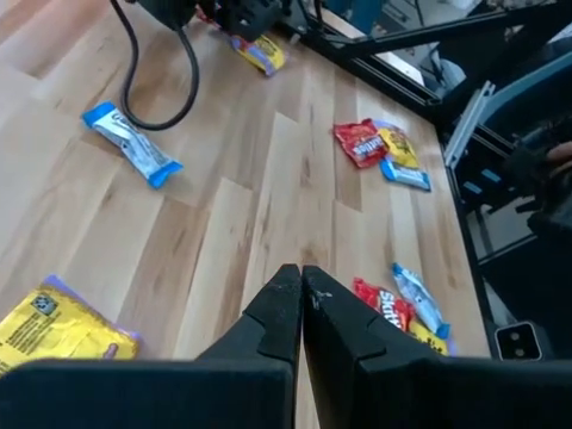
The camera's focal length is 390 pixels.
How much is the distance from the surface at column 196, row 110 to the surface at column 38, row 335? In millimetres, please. 272 mm
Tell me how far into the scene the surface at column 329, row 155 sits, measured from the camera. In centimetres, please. 49.7 cm
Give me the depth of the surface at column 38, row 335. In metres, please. 0.216 m
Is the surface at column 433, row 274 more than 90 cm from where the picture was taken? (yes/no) no
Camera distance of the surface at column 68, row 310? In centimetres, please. 23.3 cm
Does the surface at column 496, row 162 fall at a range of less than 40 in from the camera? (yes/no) yes
